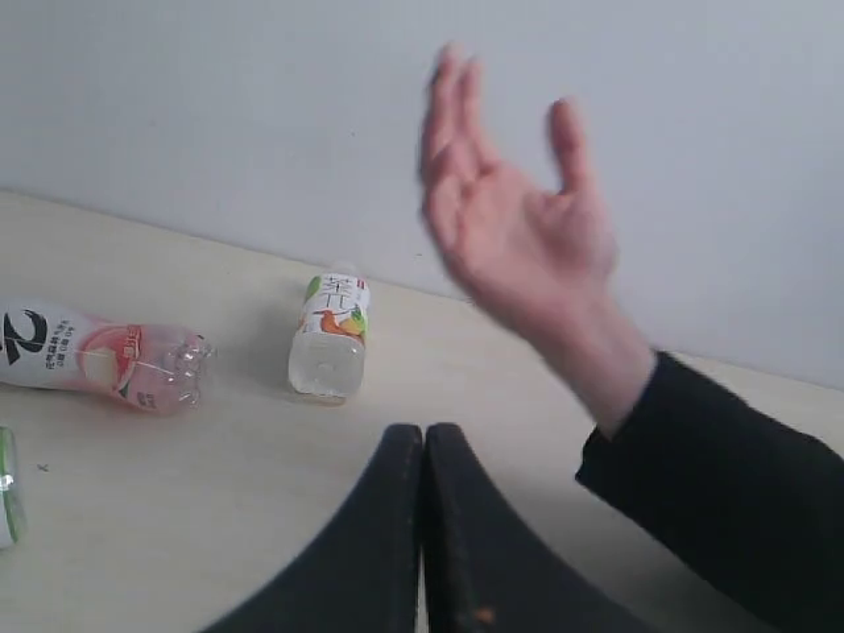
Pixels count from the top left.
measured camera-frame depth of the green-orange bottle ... 53.2cm.
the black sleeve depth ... 31.5cm.
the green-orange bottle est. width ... 5.9cm.
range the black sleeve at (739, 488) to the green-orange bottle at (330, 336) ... 31.9cm.
